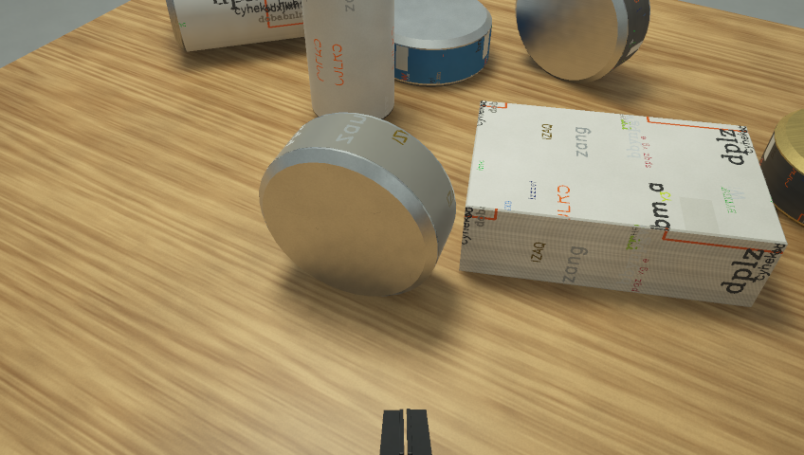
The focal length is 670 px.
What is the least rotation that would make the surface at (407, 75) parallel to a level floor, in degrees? 90°
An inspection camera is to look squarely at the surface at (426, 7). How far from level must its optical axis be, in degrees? 90°
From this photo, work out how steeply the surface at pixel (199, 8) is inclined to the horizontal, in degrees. 79°
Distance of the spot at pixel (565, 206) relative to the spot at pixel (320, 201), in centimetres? 11 centimeters
